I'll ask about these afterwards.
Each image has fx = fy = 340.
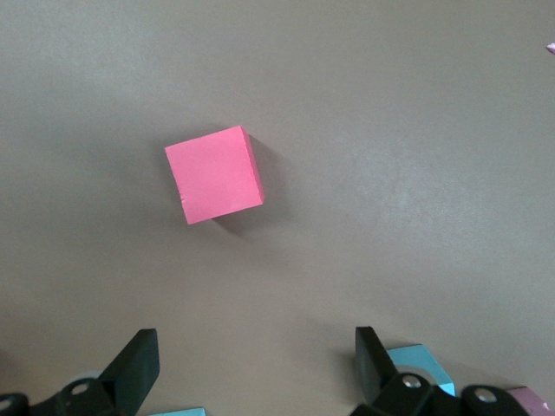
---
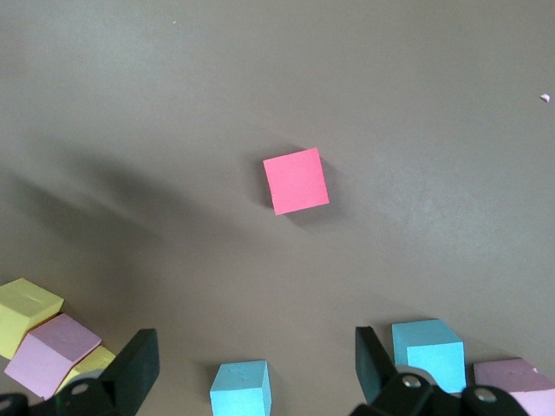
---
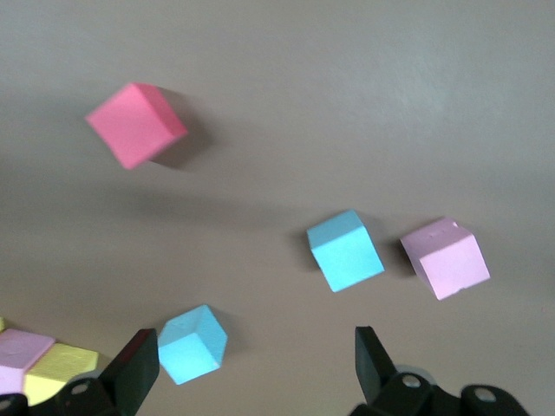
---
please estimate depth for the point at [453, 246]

0.352 m

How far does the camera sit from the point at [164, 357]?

0.399 m

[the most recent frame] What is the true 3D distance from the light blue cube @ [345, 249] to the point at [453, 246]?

0.114 m

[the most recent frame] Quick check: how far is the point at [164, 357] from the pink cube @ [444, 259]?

0.340 m

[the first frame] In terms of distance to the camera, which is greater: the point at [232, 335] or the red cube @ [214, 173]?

the point at [232, 335]

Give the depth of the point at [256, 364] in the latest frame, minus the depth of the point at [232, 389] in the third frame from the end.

0.139 m

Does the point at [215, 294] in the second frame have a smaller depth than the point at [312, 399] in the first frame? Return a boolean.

false

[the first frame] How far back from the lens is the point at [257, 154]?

0.304 m

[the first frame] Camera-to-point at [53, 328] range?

0.326 m

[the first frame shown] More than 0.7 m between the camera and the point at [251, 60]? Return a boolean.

false

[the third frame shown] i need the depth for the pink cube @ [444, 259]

0.357 m

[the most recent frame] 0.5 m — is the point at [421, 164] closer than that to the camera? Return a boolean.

true

